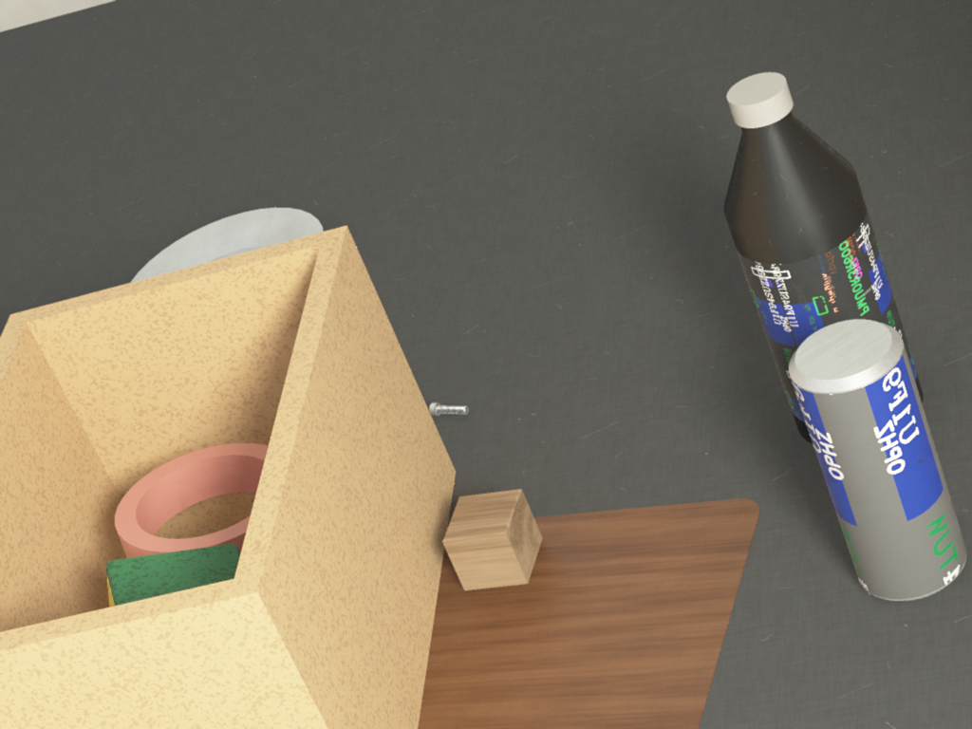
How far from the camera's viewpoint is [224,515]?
1369 millimetres

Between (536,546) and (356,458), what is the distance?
0.13 meters

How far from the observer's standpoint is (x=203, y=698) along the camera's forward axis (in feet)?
3.48

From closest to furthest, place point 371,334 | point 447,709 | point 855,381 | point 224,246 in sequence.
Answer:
point 855,381
point 447,709
point 371,334
point 224,246

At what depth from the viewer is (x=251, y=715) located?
1.06 metres

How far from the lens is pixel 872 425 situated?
1.08 meters

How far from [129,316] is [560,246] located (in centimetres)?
33.4

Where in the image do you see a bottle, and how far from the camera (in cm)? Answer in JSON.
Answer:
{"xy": [800, 229], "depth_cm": 117.4}

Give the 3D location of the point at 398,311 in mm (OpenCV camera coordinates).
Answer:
(-56, -34, 1524)

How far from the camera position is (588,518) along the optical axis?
1276 mm

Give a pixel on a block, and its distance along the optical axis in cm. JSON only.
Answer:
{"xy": [493, 540], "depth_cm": 123.3}

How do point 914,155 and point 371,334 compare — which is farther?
point 914,155

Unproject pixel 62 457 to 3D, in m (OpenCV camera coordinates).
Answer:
(-0.231, 0.050, 1.306)

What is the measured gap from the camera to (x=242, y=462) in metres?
1.28

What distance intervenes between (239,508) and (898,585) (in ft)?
1.35

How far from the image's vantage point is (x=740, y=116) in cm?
116.6

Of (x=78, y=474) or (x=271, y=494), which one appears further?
(x=78, y=474)

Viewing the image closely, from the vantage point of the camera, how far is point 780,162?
1170 millimetres

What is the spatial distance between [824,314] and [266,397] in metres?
0.32
